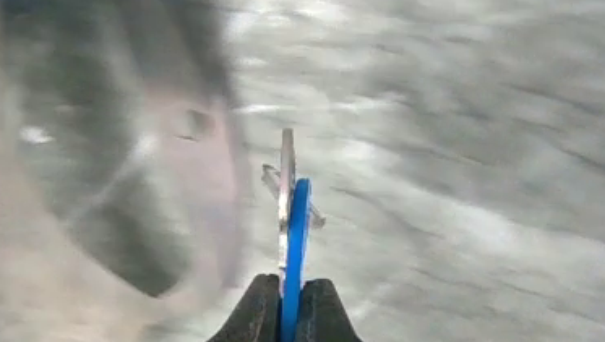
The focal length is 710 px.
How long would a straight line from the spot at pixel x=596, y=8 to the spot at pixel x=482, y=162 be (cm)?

Approx. 4.3 cm.

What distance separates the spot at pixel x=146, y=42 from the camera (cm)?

Approx. 18.0 cm.

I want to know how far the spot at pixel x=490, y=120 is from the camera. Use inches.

Approx. 6.3 in.

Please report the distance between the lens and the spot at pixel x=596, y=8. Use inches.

Approx. 5.6 in.

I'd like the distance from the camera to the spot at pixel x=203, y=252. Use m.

Approx. 0.209 m.

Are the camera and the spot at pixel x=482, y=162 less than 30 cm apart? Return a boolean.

True

